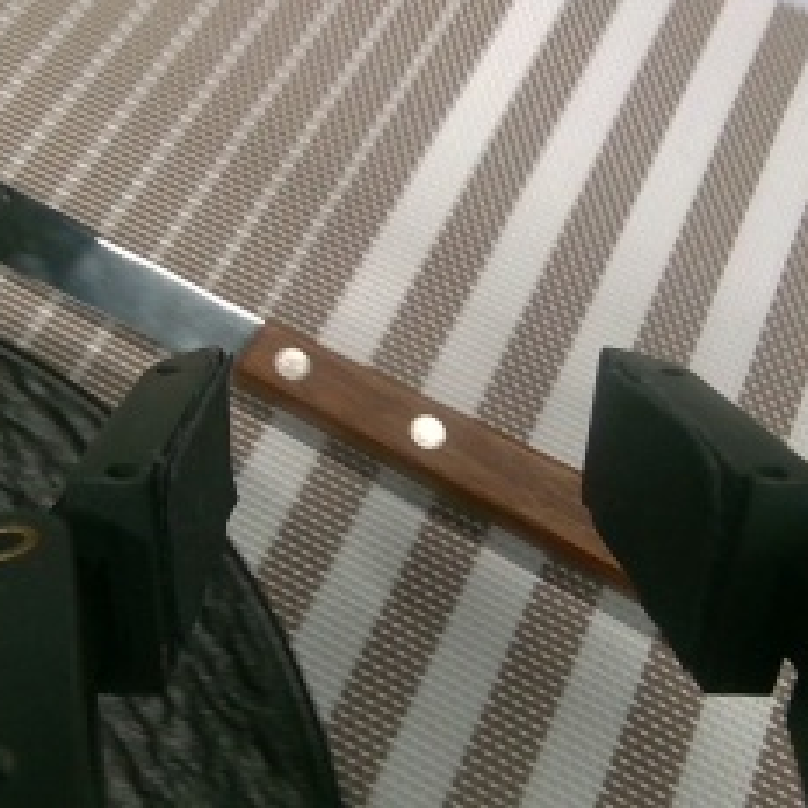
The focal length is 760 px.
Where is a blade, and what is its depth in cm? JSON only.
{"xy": [36, 242], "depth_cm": 15.4}
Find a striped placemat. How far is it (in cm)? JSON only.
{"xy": [496, 172], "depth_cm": 16.3}
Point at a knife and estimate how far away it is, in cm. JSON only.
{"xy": [489, 471], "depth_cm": 13.2}
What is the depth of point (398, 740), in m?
0.128
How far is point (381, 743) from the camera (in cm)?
12.8
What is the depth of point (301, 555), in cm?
13.7
